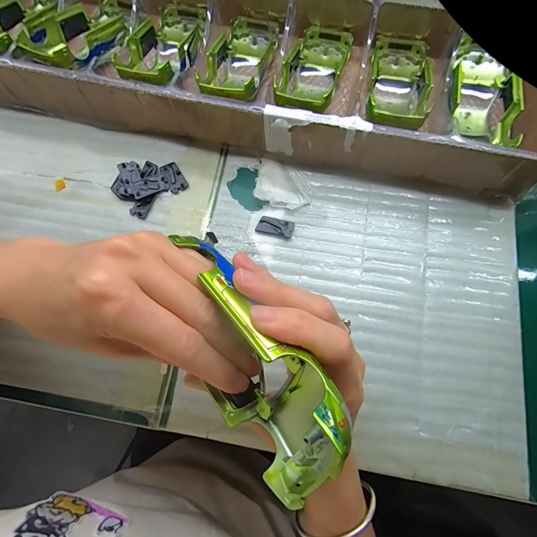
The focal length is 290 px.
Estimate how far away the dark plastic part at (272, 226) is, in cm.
26.6
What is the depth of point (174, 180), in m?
0.28
